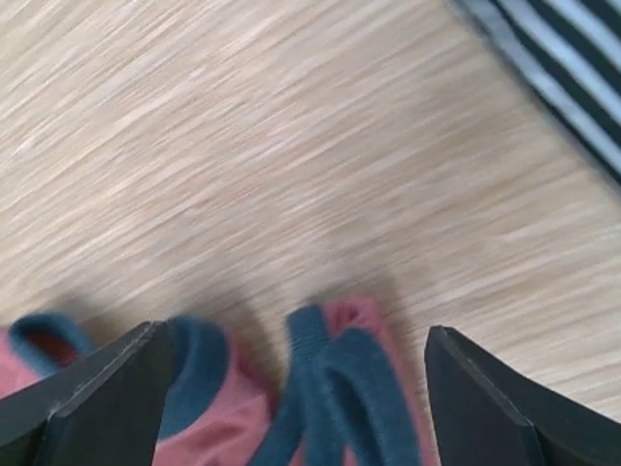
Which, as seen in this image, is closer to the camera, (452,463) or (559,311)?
(452,463)

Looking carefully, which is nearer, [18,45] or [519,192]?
[519,192]

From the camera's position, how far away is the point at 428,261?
0.754ft

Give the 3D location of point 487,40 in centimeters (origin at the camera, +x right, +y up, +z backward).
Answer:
(5.9, 6.4, -21.4)

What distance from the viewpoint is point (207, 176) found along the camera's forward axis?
263mm

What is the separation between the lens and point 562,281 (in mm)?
212

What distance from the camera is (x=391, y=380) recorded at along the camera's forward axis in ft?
0.694

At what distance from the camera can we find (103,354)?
0.115m

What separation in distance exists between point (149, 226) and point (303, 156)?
0.264ft

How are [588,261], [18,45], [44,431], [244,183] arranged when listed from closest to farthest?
1. [44,431]
2. [588,261]
3. [244,183]
4. [18,45]

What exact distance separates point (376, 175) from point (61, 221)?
0.157 meters

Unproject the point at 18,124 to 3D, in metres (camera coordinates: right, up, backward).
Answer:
(-0.140, 0.052, -0.301)

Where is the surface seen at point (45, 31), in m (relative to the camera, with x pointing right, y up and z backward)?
(-0.121, 0.092, -0.287)

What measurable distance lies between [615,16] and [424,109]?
0.221 feet

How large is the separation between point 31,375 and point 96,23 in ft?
0.559

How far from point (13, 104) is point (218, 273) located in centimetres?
13.4

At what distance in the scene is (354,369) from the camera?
0.680 ft

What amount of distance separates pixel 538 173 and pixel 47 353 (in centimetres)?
21.4

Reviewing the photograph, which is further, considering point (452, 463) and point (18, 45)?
point (18, 45)

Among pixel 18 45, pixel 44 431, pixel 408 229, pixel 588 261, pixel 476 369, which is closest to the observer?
pixel 44 431

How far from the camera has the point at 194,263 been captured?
0.888 ft

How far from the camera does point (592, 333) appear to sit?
0.690 feet

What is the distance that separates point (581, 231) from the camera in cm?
20.8
